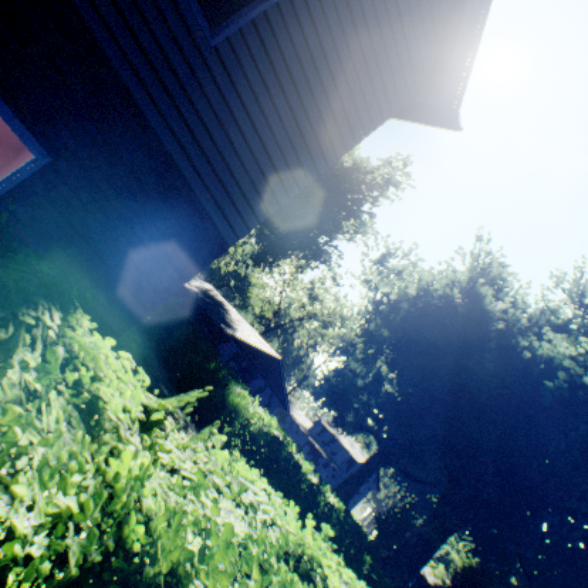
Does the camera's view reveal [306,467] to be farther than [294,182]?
Yes

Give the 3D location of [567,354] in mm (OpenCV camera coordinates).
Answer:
(15861, 3288, 29894)

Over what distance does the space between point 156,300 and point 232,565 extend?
362 cm

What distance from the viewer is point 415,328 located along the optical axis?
30.1 metres

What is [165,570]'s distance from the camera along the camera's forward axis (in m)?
1.80

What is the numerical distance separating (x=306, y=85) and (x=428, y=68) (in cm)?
199

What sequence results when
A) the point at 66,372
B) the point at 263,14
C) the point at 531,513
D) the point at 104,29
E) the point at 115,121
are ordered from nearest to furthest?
the point at 66,372 → the point at 104,29 → the point at 115,121 → the point at 263,14 → the point at 531,513

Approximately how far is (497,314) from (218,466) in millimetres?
27930

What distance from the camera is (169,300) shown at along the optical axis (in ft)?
84.9

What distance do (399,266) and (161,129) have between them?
93.5 feet

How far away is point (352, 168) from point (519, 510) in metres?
25.1

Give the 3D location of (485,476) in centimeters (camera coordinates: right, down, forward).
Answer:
(1057, 1011, 2911)

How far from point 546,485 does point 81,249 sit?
97.7ft

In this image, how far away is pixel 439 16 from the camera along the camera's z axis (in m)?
5.72

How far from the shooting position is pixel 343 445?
262 feet

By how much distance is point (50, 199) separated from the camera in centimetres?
402

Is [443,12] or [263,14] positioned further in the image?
[443,12]

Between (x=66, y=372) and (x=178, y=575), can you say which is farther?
(x=66, y=372)

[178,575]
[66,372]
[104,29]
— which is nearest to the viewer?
[178,575]

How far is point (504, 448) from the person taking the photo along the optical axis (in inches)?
1088

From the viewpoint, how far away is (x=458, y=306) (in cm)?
3071

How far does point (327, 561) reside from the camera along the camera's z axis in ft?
13.5

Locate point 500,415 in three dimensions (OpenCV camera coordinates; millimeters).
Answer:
(11168, 6469, 27972)
